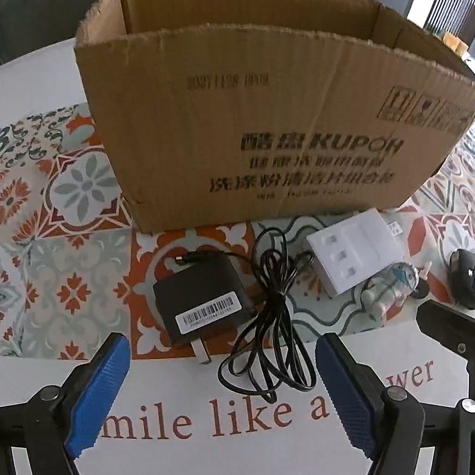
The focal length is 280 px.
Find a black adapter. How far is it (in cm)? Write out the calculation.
Location: (201, 301)
Edges: (159, 312), (239, 278)
Size in the image = sqrt((239 - 159)**2 + (312 - 278)**2) = 87 px
Real size ~ 5.2 cm
Depth = focal length * real size / size in the image = 280 * 5.2 / 87 = 16.7 cm
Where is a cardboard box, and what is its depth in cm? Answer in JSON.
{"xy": [239, 97], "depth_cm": 10.6}
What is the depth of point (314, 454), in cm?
15.4
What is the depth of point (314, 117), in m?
0.120
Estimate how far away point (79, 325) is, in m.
0.183
